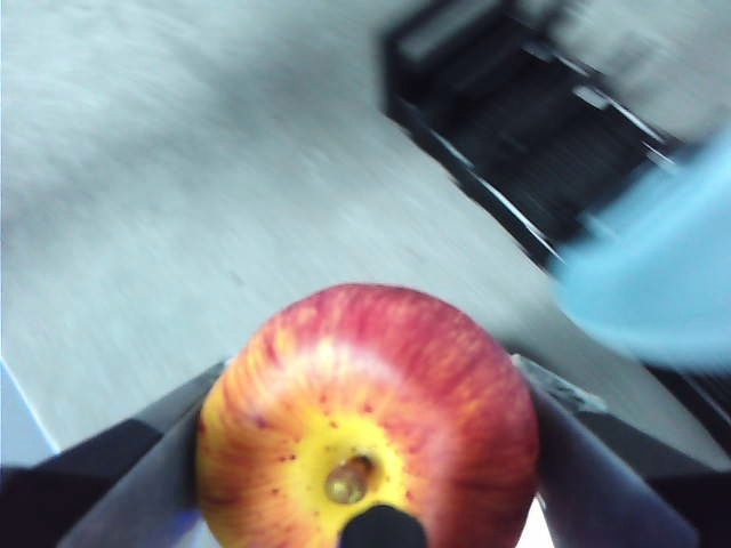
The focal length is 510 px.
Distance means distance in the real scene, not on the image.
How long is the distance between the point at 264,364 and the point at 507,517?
4.9 centimetres

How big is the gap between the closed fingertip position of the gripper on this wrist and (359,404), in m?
0.047

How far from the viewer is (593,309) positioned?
24.4 centimetres

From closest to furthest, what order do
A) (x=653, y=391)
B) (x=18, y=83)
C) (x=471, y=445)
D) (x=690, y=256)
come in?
1. (x=471, y=445)
2. (x=690, y=256)
3. (x=653, y=391)
4. (x=18, y=83)

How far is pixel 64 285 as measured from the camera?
0.351 m

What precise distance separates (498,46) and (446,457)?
321 mm

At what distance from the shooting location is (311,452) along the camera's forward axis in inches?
3.49

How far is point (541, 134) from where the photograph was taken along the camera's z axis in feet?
1.138

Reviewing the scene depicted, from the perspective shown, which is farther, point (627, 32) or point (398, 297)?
point (627, 32)

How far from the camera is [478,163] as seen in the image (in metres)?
0.330

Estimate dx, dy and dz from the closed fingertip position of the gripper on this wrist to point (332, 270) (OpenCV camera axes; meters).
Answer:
(-0.028, -0.028, 0.209)

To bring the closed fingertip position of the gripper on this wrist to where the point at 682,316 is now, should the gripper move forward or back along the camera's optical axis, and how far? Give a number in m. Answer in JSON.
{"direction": "forward", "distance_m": 0.074}

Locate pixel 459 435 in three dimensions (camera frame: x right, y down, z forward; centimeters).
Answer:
(1.4, 2.7, 8.6)

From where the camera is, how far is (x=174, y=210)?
14.16 inches

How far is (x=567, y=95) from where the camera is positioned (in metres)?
0.343

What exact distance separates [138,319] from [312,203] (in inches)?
5.44

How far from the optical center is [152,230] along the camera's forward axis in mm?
357

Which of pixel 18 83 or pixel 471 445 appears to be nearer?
pixel 471 445

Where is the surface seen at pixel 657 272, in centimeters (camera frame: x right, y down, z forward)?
(13.2, 0.0, 24.1)

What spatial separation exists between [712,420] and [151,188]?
387mm

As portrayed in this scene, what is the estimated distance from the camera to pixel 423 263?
34.1cm

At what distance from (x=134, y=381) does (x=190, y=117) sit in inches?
7.51

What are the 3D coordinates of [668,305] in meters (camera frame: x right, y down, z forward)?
(0.125, 0.014, 0.219)

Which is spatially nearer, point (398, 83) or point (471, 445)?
point (471, 445)

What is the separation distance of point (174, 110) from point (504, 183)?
0.244 metres

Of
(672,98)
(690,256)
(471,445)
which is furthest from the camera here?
(672,98)

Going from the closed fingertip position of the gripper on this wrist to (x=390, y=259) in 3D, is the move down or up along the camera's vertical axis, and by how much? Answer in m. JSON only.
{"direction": "up", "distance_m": 0.034}
